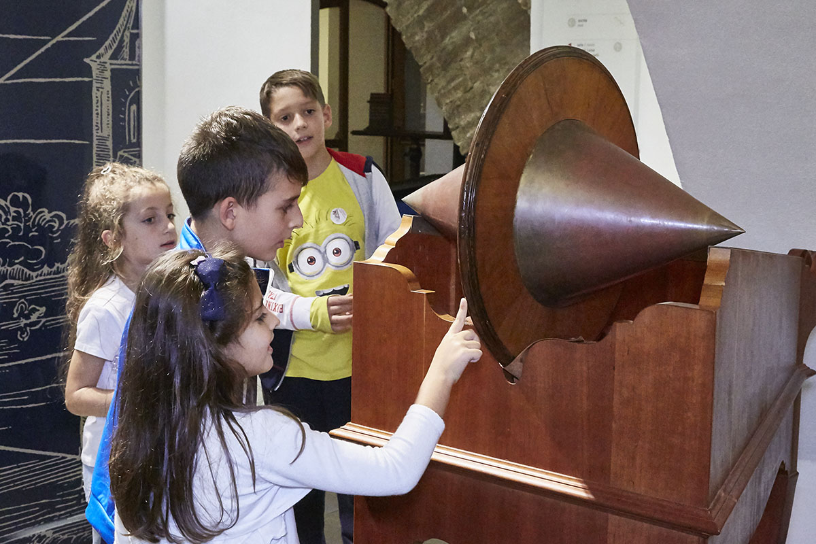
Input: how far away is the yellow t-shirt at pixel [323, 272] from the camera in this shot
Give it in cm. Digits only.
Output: 240
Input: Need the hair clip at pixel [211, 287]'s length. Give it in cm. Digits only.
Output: 9
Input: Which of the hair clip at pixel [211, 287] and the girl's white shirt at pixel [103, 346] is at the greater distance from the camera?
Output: girl's white shirt
